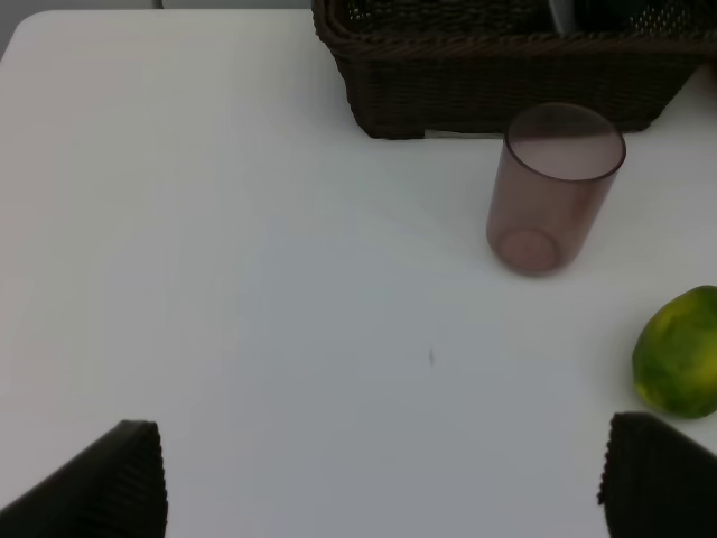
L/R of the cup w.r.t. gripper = Right
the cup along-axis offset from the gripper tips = 26 centimetres
